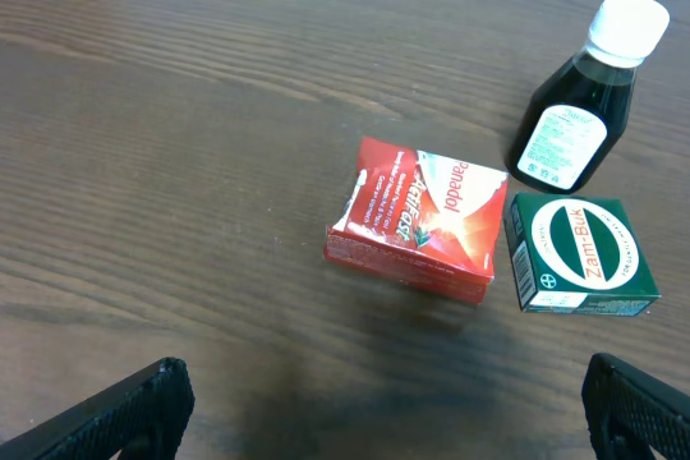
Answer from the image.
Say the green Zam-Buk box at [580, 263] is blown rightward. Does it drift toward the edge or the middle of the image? the edge
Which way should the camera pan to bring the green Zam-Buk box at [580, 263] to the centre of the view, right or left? right
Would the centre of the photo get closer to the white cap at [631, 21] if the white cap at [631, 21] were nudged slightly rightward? no
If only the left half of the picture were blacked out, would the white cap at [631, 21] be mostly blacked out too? no
